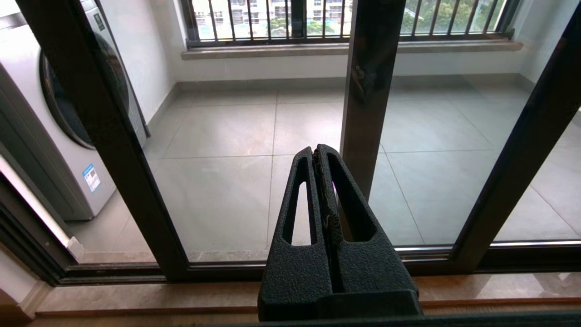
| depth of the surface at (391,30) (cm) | 51 |
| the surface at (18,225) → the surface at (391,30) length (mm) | 1084 |
